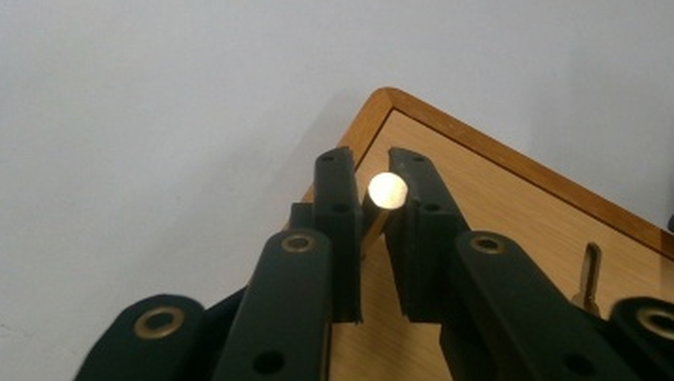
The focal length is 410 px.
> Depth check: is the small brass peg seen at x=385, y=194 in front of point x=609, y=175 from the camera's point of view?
yes
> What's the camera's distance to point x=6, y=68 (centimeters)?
That's 12.6 centimeters.
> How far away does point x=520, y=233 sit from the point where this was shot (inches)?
About 4.7 inches.
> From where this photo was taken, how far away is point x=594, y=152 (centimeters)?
The depth is 19.0 centimeters.
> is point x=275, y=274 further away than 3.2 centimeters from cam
yes
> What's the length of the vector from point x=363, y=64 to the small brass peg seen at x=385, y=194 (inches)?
I get 3.8 inches.
